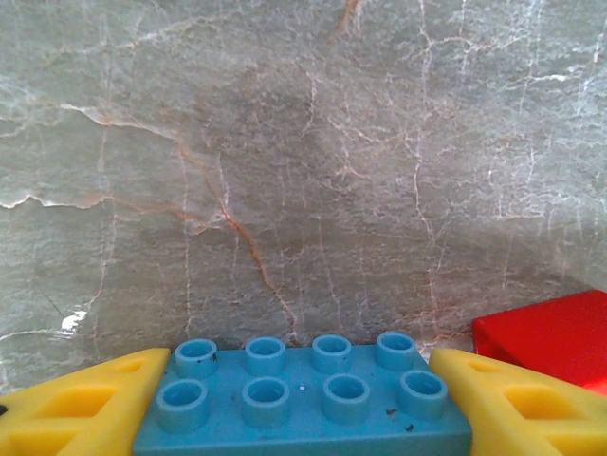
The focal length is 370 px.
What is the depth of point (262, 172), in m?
0.087
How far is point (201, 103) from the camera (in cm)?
8.2
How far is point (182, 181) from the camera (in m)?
0.085
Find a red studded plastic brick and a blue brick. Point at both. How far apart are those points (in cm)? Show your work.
Red studded plastic brick: at (555, 337), depth ≈ 8.9 cm
Blue brick: at (334, 398), depth ≈ 7.0 cm
Difference in the image plane ≈ 5.5 cm
Depth difference = 8.9 - 7.0 = 1.9 cm
Straight-line distance = √(difference in the image plane² + depth difference²) = √(5.5² + 1.9²) = 5.8 cm
